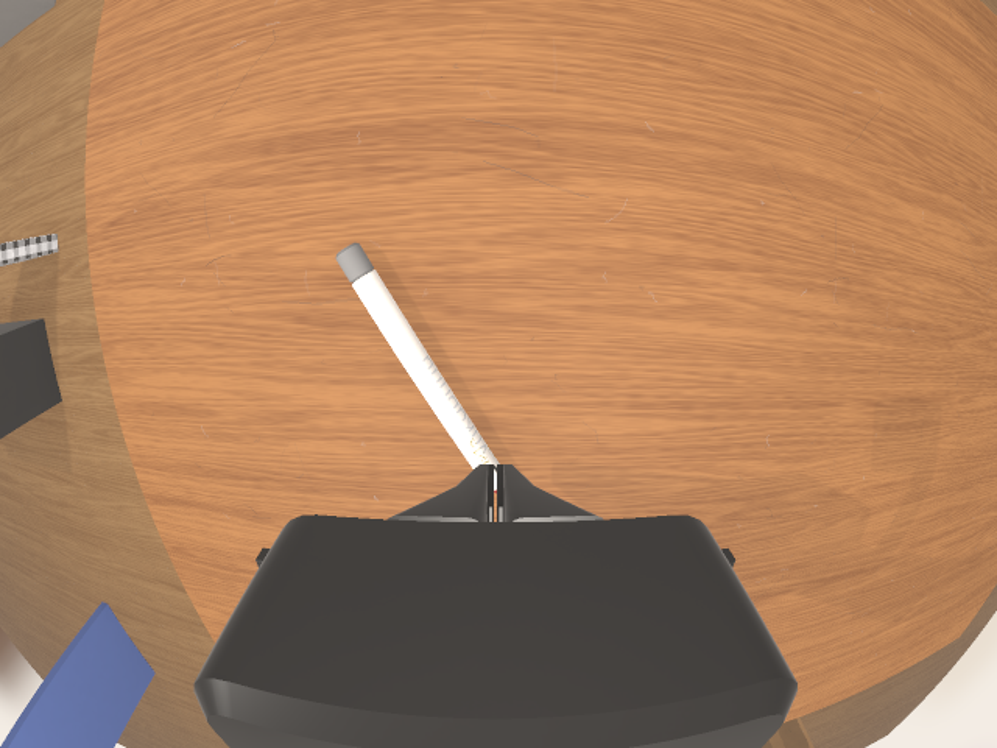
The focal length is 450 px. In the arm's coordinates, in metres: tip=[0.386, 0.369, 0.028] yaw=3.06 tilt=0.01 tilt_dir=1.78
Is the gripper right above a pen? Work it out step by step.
Pen: pixel (415, 356)
Where the gripper would land: (495, 442)
Error right in the picture ≈ -0.028 m
Error up in the picture ≈ 0.038 m
Picture right, in the arm's axes = (cos(yaw), sin(yaw)) = (cos(3.06), sin(3.06)) = (-0.997, 0.082)
Picture up, in the arm's axes = (-sin(yaw), cos(yaw)) = (-0.082, -0.997)
Move = error right × picture right + error up × picture up = -0.028 × (-0.997, 0.082) + 0.038 × (-0.082, -0.997) = (0.025, -0.040) m
Target = tip + move = (0.386, 0.369) + (0.025, -0.040) = (0.411, 0.329) m
Distance to move = √(0.025² + (-0.040)²) = 0.047 m
Lined up (within 0.02 m)? 0.047 ≥ 0.02, so no
